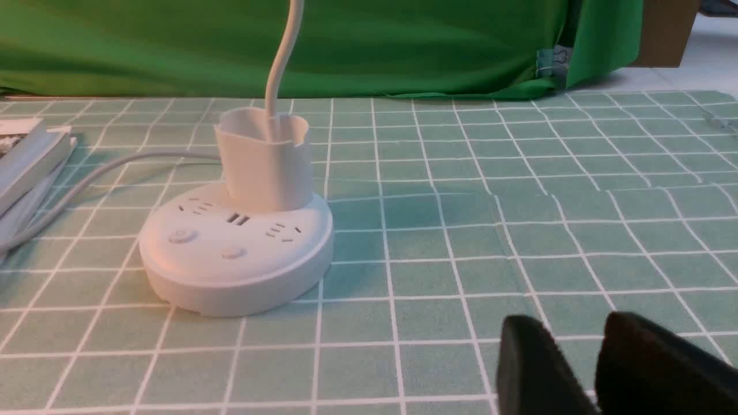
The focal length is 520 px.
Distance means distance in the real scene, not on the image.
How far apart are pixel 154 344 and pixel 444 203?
241 millimetres

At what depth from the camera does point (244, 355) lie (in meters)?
0.31

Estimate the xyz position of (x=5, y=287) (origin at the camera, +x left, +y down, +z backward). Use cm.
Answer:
(25.8, 4.9, -36.1)

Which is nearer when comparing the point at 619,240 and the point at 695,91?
the point at 619,240

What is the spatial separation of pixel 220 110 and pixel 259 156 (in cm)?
27.1

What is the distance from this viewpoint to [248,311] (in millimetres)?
336

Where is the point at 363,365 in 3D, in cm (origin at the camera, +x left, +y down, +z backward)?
(1.0, 8.7, -30.5)

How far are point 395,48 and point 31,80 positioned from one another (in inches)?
17.14

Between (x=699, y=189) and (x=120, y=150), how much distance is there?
537 millimetres

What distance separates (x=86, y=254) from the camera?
15.36 inches

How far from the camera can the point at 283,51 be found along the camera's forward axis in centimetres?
34.2

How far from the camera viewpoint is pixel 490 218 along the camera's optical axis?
0.42 m

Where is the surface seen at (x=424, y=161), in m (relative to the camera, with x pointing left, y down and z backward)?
(-0.043, -0.053, -0.497)

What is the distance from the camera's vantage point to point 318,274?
1.175 ft

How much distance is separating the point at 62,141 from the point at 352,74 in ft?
1.02

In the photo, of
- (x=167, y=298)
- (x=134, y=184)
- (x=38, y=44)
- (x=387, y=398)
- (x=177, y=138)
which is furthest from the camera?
(x=38, y=44)

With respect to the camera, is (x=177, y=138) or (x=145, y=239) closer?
(x=145, y=239)

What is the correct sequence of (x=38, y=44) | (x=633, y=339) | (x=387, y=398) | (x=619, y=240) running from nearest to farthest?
1. (x=633, y=339)
2. (x=387, y=398)
3. (x=619, y=240)
4. (x=38, y=44)

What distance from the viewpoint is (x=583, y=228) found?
0.41 metres

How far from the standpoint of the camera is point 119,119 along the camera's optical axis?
580mm

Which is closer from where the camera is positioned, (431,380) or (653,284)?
(431,380)

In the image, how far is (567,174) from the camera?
1.551 feet

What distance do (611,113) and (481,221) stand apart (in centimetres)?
26.2
